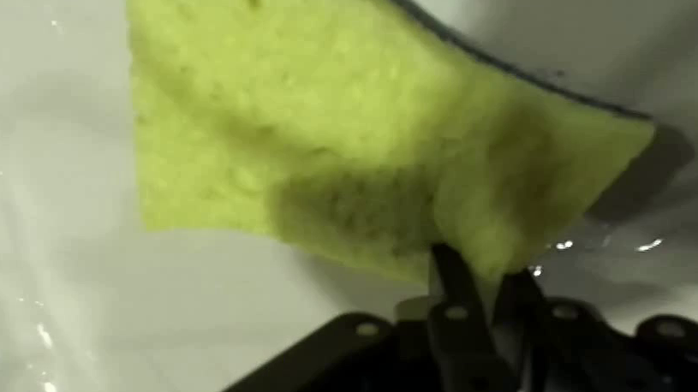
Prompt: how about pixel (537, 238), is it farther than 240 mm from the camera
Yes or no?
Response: No

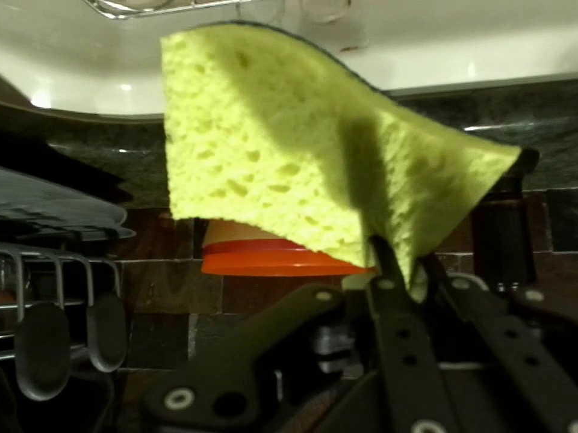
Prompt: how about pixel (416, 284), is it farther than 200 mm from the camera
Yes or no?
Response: No

